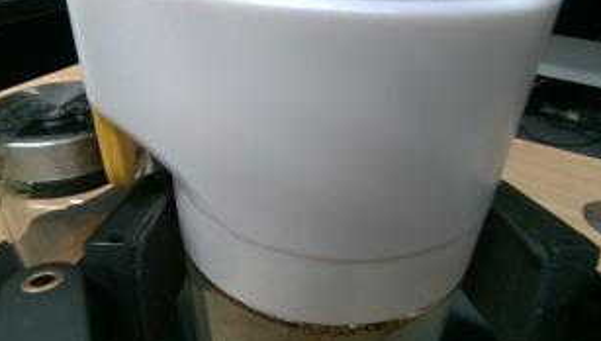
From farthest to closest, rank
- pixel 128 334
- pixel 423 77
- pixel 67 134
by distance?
pixel 67 134 → pixel 128 334 → pixel 423 77

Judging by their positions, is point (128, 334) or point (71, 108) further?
point (71, 108)

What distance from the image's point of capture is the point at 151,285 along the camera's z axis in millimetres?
73

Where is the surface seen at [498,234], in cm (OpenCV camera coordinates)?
(3.6, 1.2, 8.0)

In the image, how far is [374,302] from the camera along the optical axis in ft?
0.22

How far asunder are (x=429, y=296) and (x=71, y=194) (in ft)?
0.40

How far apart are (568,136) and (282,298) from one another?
2.33 metres

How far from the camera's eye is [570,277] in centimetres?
7.0

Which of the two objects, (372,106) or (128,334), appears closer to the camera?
(372,106)

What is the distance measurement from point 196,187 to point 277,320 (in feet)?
0.08

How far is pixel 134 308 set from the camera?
6.9cm

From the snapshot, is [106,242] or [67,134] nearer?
[106,242]

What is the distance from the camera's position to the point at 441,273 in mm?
71

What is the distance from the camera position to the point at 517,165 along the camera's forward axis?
0.37m

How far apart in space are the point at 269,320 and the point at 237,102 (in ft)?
0.12

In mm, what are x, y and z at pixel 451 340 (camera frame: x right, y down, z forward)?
(70, 79, 202)

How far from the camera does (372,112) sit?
4.9 cm

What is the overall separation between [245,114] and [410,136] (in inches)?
0.79

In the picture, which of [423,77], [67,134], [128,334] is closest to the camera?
[423,77]

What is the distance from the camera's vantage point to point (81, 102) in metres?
0.16

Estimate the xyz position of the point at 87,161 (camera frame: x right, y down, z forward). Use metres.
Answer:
(-0.073, -0.003, 0.142)

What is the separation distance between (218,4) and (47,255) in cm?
14.0

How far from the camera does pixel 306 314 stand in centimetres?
6.7
